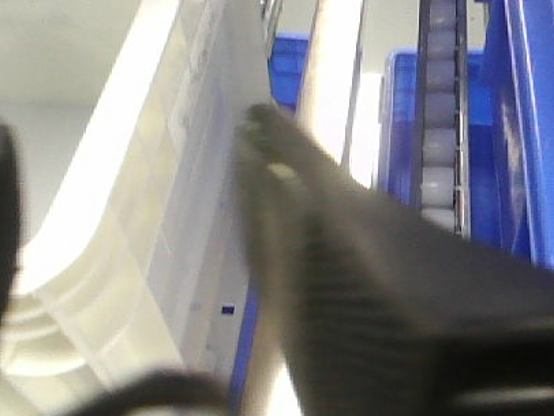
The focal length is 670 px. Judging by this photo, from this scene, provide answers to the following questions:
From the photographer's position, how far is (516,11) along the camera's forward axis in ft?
0.950

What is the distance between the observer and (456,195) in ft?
1.506

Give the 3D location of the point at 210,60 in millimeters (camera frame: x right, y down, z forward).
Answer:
(-32, -72, 323)

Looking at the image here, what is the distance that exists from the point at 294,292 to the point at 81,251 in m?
0.105

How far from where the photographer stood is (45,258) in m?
0.180

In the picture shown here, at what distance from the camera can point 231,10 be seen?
347 millimetres

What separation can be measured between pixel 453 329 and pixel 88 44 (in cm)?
44.5

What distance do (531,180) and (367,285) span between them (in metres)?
0.183

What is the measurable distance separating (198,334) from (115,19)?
21.6 centimetres

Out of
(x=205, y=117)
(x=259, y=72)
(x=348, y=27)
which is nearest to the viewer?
(x=205, y=117)

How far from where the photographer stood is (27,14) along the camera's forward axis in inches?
17.55

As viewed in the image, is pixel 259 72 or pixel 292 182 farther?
pixel 259 72

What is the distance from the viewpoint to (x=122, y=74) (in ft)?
0.747

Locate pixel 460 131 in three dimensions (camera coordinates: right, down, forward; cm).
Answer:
(13.6, -5.7, 49.5)

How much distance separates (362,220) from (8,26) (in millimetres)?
439

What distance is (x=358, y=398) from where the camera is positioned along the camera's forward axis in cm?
7.7

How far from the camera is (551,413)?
0.066 m

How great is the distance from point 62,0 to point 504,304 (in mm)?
427

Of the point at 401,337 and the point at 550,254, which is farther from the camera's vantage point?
the point at 550,254

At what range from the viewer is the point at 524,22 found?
0.281 meters

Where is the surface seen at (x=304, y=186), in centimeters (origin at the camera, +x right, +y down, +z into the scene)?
(0.4, -0.3, 9.5)

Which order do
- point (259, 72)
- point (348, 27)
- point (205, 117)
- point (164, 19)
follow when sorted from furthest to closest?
point (348, 27)
point (259, 72)
point (205, 117)
point (164, 19)
